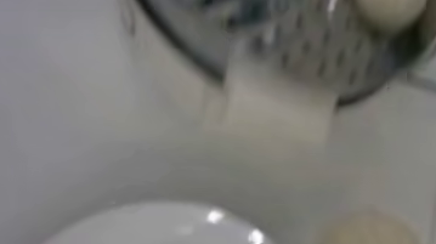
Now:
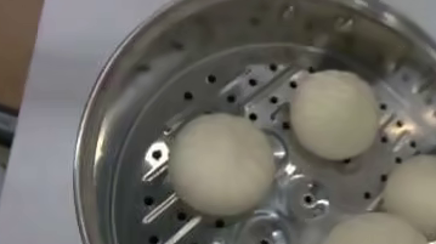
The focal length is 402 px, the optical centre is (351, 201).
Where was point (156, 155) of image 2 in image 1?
out of view
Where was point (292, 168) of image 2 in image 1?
out of view
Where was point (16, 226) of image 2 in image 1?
out of view
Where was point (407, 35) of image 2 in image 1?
out of view
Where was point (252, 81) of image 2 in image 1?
out of view
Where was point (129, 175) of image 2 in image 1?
out of view
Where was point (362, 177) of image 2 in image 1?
out of view
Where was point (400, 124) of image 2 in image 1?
out of view
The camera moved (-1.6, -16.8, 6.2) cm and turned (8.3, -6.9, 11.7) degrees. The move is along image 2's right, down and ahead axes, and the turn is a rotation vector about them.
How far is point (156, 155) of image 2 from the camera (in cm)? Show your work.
In image 1: out of view, so can't triangulate
Depth ~ 29.0 cm
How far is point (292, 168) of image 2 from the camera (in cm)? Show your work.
In image 1: out of view, so can't triangulate
Depth ~ 32.6 cm
